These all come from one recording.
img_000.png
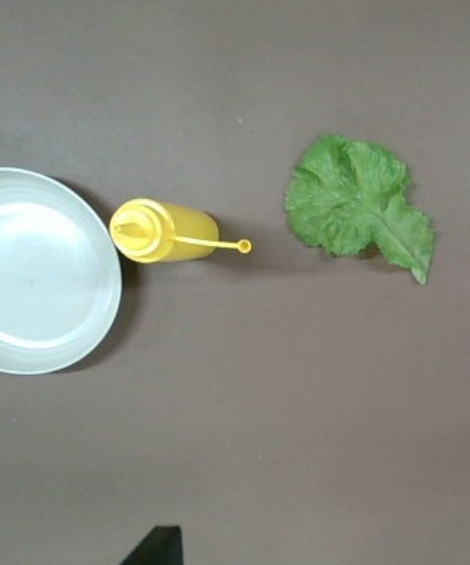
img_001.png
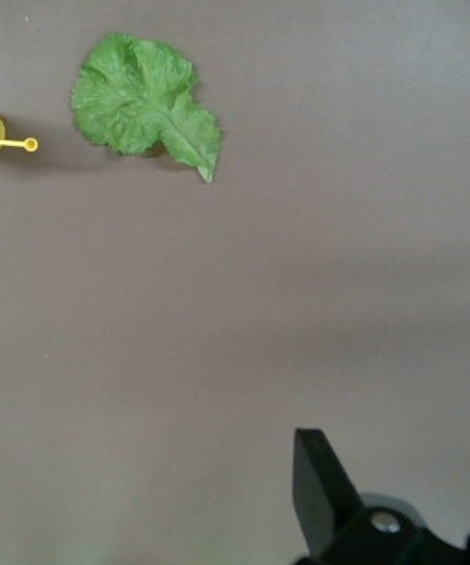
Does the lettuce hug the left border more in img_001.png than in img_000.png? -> Yes.
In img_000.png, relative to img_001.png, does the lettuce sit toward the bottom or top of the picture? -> Bottom.
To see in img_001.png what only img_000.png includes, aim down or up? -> Up.
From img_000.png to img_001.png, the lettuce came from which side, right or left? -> Right.
